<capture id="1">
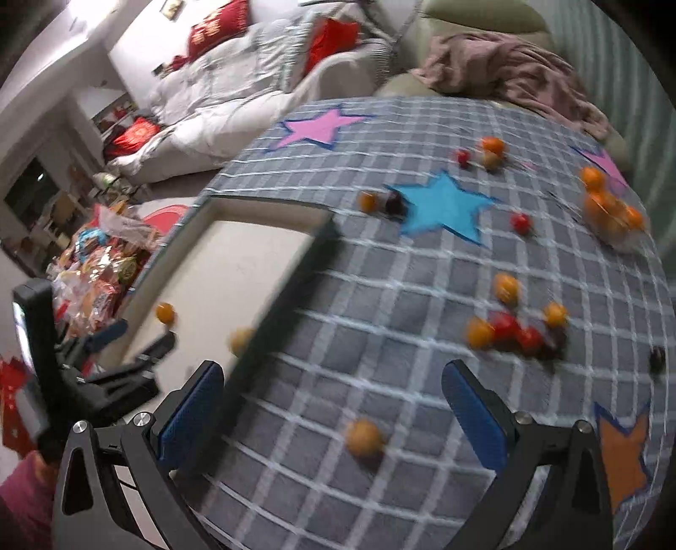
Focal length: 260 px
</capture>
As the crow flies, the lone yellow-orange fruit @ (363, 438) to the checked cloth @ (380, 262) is 15.1 cm.
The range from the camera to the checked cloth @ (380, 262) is 23.5 cm.
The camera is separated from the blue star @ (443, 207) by 25.3 cm.
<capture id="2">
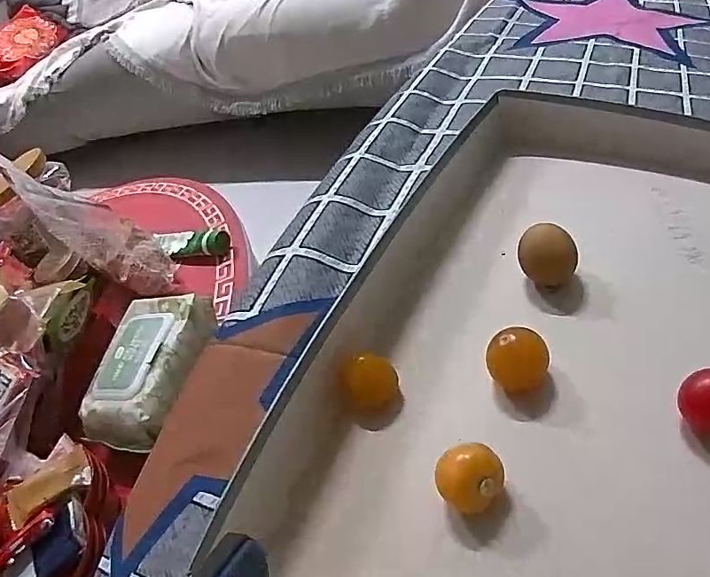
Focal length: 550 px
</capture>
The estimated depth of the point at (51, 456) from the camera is 43.2 cm.
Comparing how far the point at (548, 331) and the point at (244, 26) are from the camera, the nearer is the point at (548, 331).
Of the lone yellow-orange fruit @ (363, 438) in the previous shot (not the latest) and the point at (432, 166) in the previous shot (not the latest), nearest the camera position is the lone yellow-orange fruit @ (363, 438) in the previous shot (not the latest).
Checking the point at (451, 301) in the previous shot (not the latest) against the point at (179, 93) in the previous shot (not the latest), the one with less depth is the point at (451, 301) in the previous shot (not the latest).
